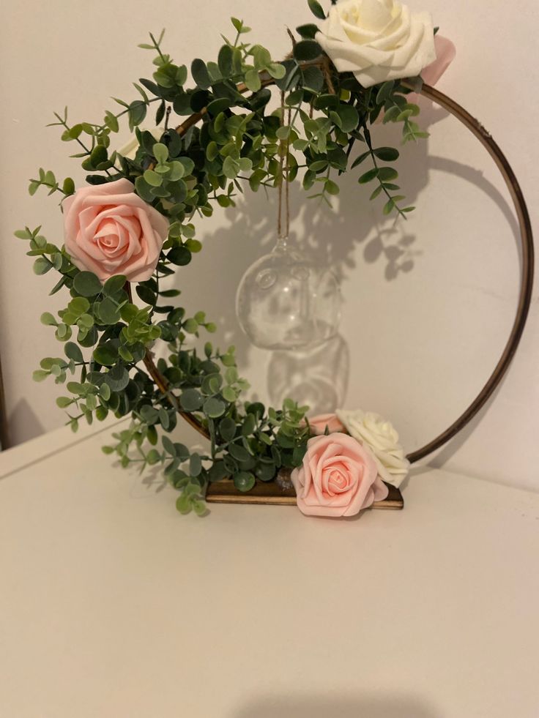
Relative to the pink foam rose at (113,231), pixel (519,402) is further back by 10.5cm.
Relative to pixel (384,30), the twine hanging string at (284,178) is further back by 10.1cm.
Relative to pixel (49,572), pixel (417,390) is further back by 12.2cm.
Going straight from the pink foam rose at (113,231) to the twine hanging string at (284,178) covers 15.4cm.
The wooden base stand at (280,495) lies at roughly 62.1cm from the camera.
